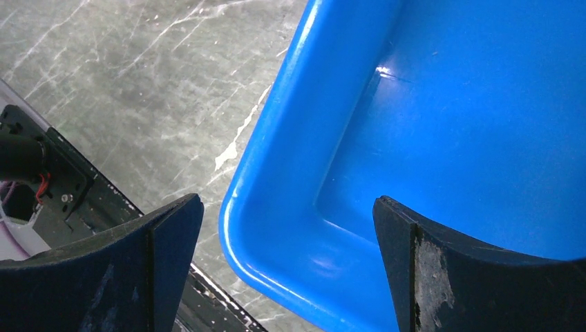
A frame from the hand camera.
What lateral offset separates the blue bin @ x=423, y=112 from the gripper's fingertips?
[A] 0.126 meters right [B] 0.126 meters left
A
Would the blue bin @ x=423, y=112 remain out ahead of the end effector after it moves 0.06 meters forward?
[A] Yes [B] No
A
